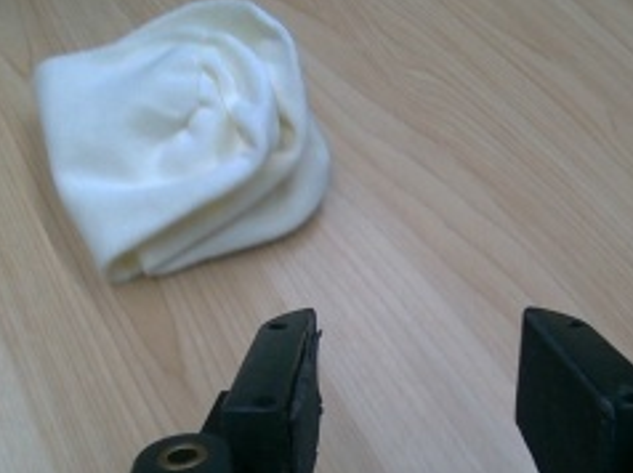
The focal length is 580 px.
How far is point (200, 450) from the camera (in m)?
0.070
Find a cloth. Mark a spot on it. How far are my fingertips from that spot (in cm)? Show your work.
Where the fingertips would meet: pixel (417, 346), depth ≈ 11.2 cm
Cloth: pixel (190, 155), depth ≈ 18.3 cm
Forward = object depth - fingertip depth = 18.3 - 11.2 = 7.1 cm
Right of the fingertips ≈ -6.6 cm
Down from the fingertips ≈ -5.7 cm
Straight-line distance = √(forward² + right² + down²) = √(7.1² + (-6.6)² + (-5.7)²) = 11.2 cm
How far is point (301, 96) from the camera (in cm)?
19.8
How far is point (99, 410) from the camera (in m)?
0.160
